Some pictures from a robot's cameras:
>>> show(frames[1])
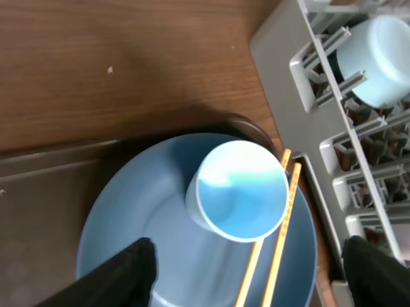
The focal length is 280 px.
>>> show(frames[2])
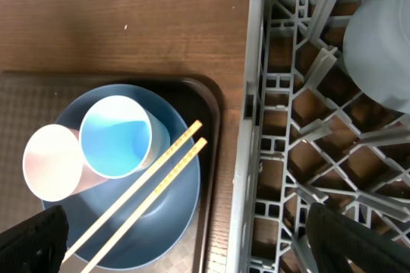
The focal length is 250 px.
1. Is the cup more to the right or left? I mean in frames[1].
right
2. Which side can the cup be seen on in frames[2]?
left
